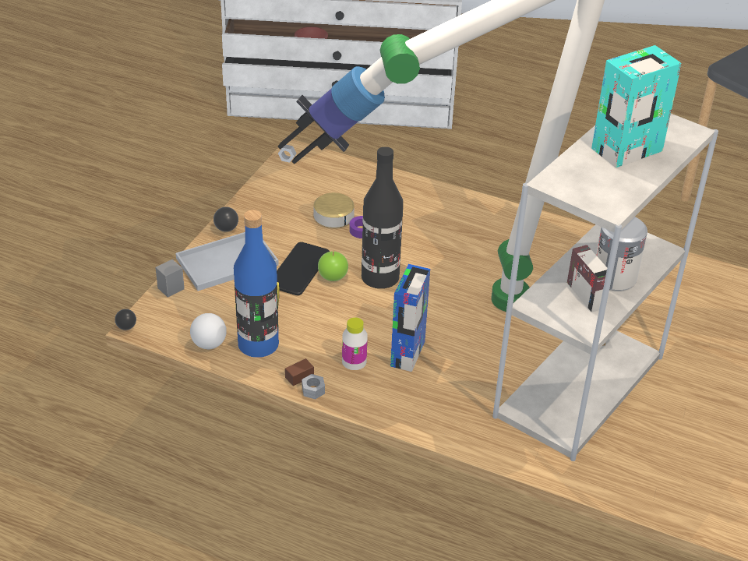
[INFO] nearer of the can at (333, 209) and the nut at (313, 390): nut
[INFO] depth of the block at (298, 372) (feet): 7.3
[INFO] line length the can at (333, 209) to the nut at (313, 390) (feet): 1.7
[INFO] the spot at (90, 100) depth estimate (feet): 13.7
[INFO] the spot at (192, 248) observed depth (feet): 8.3
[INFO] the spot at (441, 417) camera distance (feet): 7.2
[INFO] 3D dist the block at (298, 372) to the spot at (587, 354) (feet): 1.8
